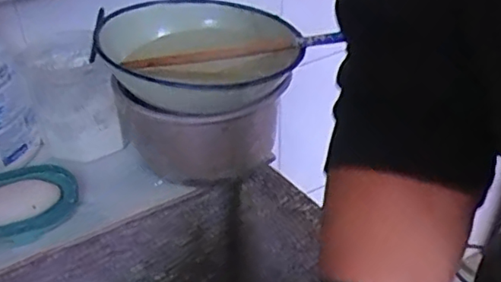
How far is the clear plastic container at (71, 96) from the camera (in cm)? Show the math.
Opposite edges: (53, 36), (95, 160)
Physical size ≈ 14.0 cm
Size in pixels = sqrt((95 - 53)^2 + (160 - 36)^2) = 131 px
Focal length ≈ 580 px
Distance = focal length * physical size / size in pixels = 580 * 14.0 / 131 = 62.0 cm
